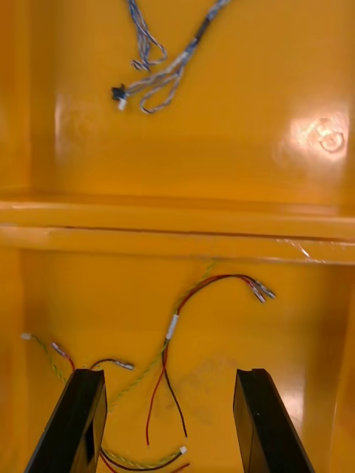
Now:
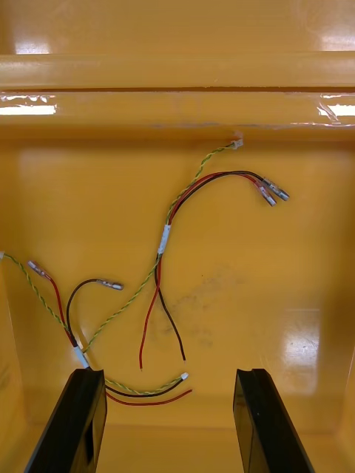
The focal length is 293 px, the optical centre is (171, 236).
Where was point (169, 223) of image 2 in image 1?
[177, 313]
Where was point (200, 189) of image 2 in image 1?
[204, 287]
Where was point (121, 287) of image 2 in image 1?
[132, 367]
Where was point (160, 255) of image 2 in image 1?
[168, 340]
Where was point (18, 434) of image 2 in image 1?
out of view
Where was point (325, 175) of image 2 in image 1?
[303, 279]
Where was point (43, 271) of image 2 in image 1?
[64, 352]
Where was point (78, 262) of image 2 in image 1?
[96, 344]
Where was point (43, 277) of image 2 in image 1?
[63, 357]
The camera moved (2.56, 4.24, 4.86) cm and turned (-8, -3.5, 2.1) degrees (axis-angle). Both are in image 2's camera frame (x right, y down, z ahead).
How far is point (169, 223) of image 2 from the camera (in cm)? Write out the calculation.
In image 1: (177, 313)
Lens distortion: small
With the camera's turn undone = (177, 313) rotated by (8, 3.5, -2.1) degrees = (197, 270)
Shift in y = 270 - 223 = 47 px
Pixels from centre = 270 - 236 = 34 px
Depth = (focal length · move down - pixels from centre · move ahead) / shift = (293 · 4.24 - 34 · 4.86) / 47 = (1242.32 - 165.24) / 47 = 1077.08 / 47 = 22.9 cm
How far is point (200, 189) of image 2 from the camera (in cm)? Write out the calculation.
In image 1: (204, 287)
Lens distortion: small
With the camera's turn undone = (204, 287) rotated by (8, 3.5, -2.1) degrees = (223, 244)
Shift in y = 244 - 189 = 55 px
Pixels from centre = 244 - 236 = 8 px
Depth = (focal length · move down - pixels from centre · move ahead) / shift = (293 · 4.24 - 8 · 4.86) / 55 = (1242.32 - 38.88) / 55 = 1203.44 / 55 = 21.9 cm
